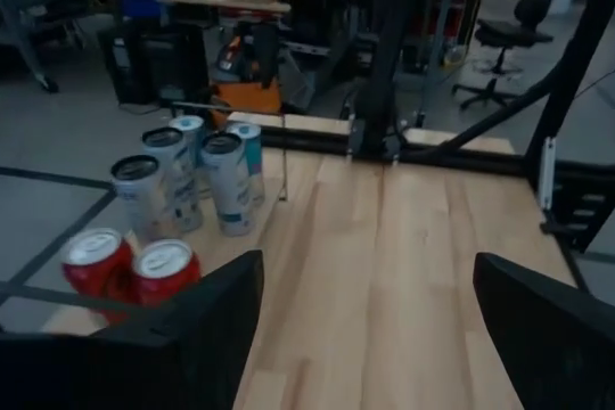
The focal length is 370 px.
which way would the red can located at (x=96, y=252) have to go, left or right, to be in the middle of the frame horizontally?
A) right
B) left
Answer: A
To be placed on the pale can located at (x=222, y=153), does the red can located at (x=96, y=252) have to go down or up in the frame?
A) up
B) down
Answer: A
Is the pale can located at (x=222, y=153) narrow enough for the robot's fingers, which open to 3 centimeters?
A) Yes
B) No
Answer: B
The red can located at (x=96, y=252) is fixed in place; which horizontal direction should the pale can located at (x=222, y=153) be shifted to reach it?
A) right
B) left
Answer: B
